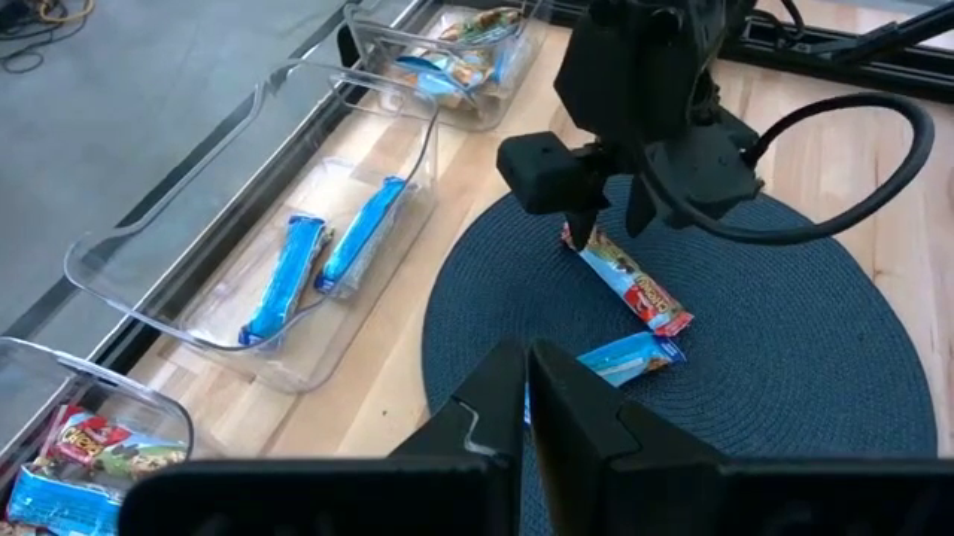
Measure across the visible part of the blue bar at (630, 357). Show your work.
Real size ≈ 2.9 cm
Opposite edges: (623, 337), (637, 374)
Size in pixels = √((637 − 623)² + (374 − 337)²) = 40 px
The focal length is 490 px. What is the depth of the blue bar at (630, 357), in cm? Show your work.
Depth = focal length × real size / size in pixels = 490 × 2.9 / 40 = 35.5 cm
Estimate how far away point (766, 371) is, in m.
0.361
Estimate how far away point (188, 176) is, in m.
1.720
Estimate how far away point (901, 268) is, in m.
0.411
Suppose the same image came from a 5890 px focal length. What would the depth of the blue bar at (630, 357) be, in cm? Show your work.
Depth = focal length × real size / size in pixels = 5890 × 2.9 / 40 = 427.0 cm
